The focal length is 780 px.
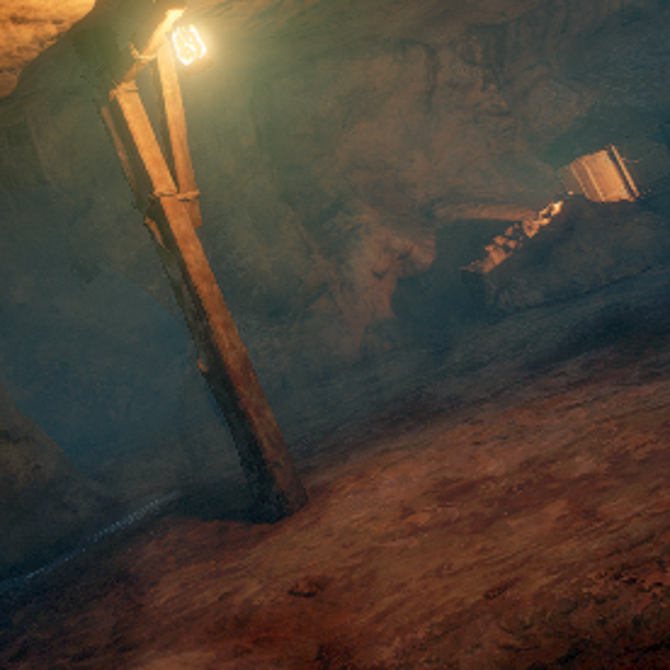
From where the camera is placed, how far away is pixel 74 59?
25.8 ft

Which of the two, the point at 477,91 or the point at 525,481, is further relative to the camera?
the point at 477,91

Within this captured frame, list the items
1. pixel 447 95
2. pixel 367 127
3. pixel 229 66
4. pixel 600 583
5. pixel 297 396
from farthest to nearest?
pixel 447 95 → pixel 367 127 → pixel 297 396 → pixel 229 66 → pixel 600 583

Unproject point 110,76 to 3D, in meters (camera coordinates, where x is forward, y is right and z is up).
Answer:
(6.47, -1.99, 2.31)

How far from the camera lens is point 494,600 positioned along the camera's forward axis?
4.03 m

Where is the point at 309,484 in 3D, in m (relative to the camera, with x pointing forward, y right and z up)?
(7.64, -0.31, -1.31)

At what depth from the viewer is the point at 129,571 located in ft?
22.9

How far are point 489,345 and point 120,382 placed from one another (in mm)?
12178

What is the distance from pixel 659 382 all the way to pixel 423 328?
7.56 meters

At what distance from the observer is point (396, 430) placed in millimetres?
8465

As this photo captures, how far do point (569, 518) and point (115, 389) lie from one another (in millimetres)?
16698

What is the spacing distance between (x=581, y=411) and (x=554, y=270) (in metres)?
6.69

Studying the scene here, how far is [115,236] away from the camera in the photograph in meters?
14.1

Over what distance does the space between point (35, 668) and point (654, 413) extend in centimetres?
454

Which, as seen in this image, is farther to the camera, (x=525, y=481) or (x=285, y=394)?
(x=285, y=394)

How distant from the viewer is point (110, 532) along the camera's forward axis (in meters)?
8.57

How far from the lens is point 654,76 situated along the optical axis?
1647 cm

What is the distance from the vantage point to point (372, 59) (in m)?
13.8

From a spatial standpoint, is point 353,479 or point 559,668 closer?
point 559,668

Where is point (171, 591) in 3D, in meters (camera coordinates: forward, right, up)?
(6.17, -1.28, -1.87)

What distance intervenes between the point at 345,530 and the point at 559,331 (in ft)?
16.3

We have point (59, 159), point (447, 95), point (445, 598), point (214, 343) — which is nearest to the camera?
point (445, 598)

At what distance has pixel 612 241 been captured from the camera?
13010mm
